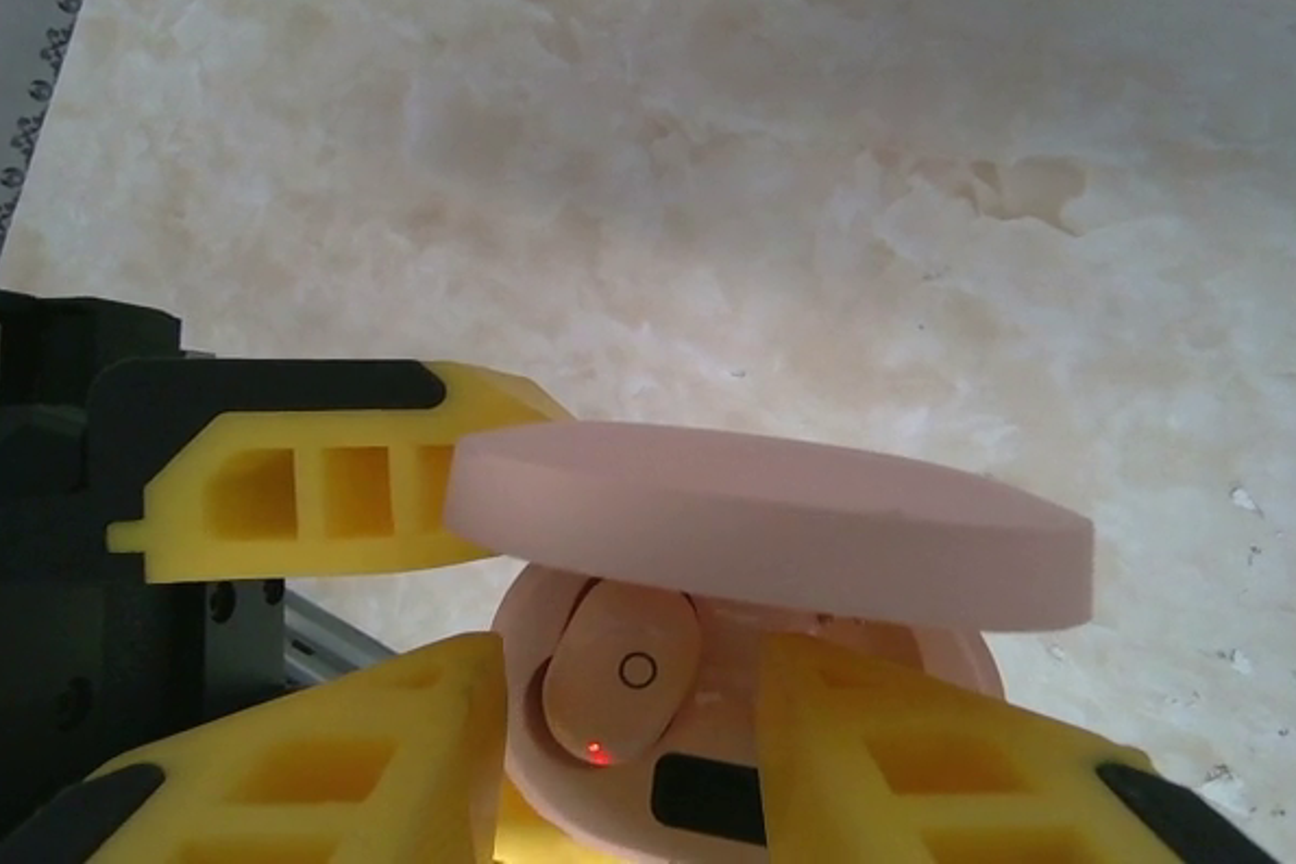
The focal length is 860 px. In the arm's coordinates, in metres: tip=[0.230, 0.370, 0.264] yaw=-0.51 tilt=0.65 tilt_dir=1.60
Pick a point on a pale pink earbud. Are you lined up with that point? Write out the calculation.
Pale pink earbud: pixel (621, 673)
Where the gripper would land if it went straight down: (634, 672)
Offset right in the image ≈ -0.002 m
Offset up in the image ≈ -0.001 m
Image right, in the arm's axes = (cos(yaw), sin(yaw)) = (cos(-0.51), sin(-0.51)) = (0.873, -0.488)
Image up, in the arm's axes = (-sin(yaw), cos(yaw)) = (0.488, 0.873)
Move = offset right × image right + offset up × image up = -0.002 × (0.873, -0.488) + (-0.001) × (0.488, 0.873) = (-0.002, 0.000) m
Goal = tip + move = (0.230, 0.370) + (-0.002, 0.000) = (0.228, 0.370) m
Distance to move = √((-0.002)² + 0.000²) = 0.002 m
Lined up (within 0.02 m)? 0.002 < 0.02, so yes
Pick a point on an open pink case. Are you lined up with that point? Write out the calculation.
Open pink case: pixel (800, 538)
Where the gripper would land if it went straight down: (634, 672)
Offset right in the image ≈ 0.022 m
Offset up in the image ≈ 0.018 m
Image right, in the arm's axes = (cos(yaw), sin(yaw)) = (cos(-0.51), sin(-0.51)) = (0.873, -0.488)
Image up, in the arm's axes = (-sin(yaw), cos(yaw)) = (0.488, 0.873)
Move = offset right × image right + offset up × image up = 0.022 × (0.873, -0.488) + 0.018 × (0.488, 0.873) = (0.028, 0.005) m
Goal = tip + move = (0.230, 0.370) + (0.028, 0.005) = (0.258, 0.375) m
Distance to move = √(0.028² + 0.005²) = 0.028 m
Lined up (within 0.02 m)? 0.028 ≥ 0.02, so no
